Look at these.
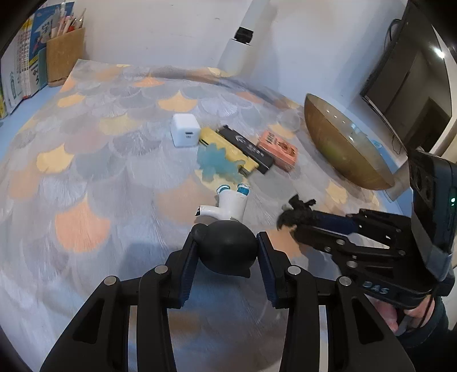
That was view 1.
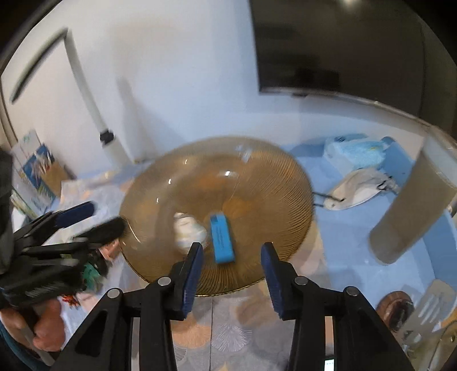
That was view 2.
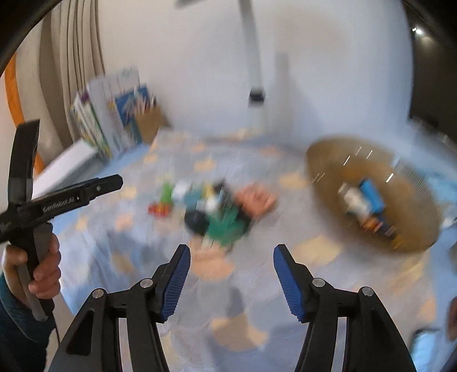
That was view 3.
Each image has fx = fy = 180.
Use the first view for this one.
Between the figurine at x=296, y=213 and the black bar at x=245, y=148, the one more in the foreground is the figurine.
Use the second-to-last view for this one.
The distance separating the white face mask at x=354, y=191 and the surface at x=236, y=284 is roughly 26 cm.
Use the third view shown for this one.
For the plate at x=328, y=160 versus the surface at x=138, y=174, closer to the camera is the plate at x=328, y=160.
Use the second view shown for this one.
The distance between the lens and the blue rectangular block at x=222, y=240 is 24 cm.
